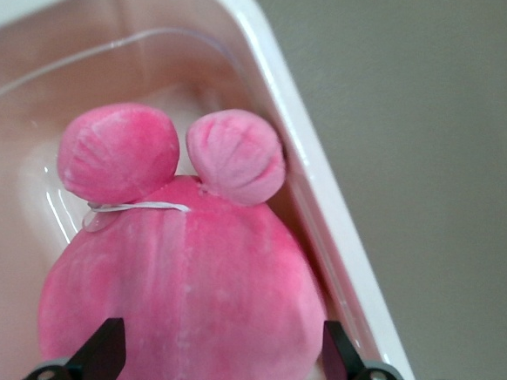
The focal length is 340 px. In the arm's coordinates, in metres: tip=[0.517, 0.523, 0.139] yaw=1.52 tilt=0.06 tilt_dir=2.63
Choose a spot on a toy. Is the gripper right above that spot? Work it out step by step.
Toy: pixel (187, 284)
Spot straight below the gripper: (227, 321)
Gap right in the image ≈ -0.021 m
Gap up in the image ≈ 0.019 m
Image right, in the arm's axes = (cos(yaw), sin(yaw)) = (cos(1.52), sin(1.52)) = (0.051, 0.999)
Image up, in the arm's axes = (-sin(yaw), cos(yaw)) = (-0.999, 0.051)
Move = gap right × image right + gap up × image up = -0.021 × (0.051, 0.999) + 0.019 × (-0.999, 0.051) = (-0.020, -0.020) m
Target = tip + move = (0.517, 0.523) + (-0.020, -0.020) = (0.497, 0.503) m
Length of the move = √((-0.020)² + (-0.020)²) = 0.028 m
Lined up (within 0.02 m)? 0.028 ≥ 0.02, so no
